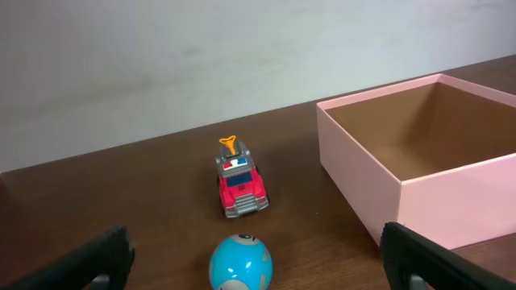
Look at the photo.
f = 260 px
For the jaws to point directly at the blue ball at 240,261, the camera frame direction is down.
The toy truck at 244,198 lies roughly twenty-four centimetres from the fingertips.
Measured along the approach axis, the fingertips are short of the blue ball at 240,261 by nine centimetres.
